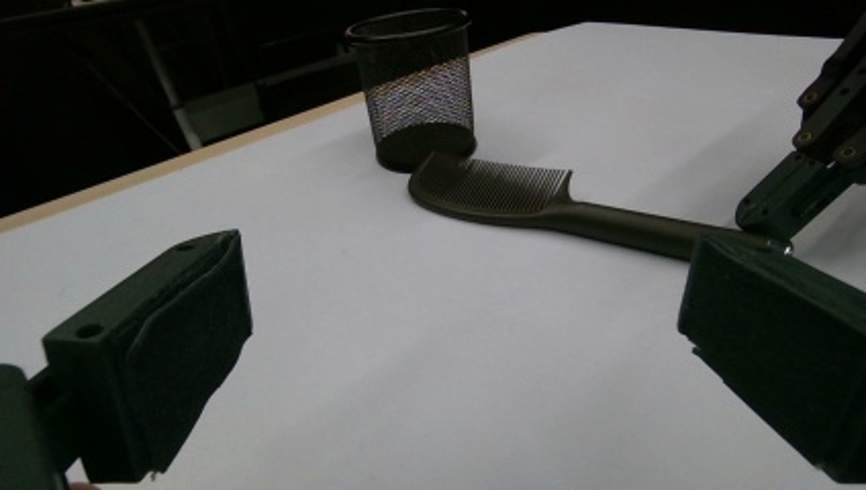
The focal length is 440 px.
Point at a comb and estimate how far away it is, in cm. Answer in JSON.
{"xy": [478, 190], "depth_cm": 29.3}
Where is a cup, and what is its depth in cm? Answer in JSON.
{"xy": [409, 45], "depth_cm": 28.6}
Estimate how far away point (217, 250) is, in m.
0.079
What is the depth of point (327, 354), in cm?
20.6
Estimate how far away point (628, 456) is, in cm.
15.4
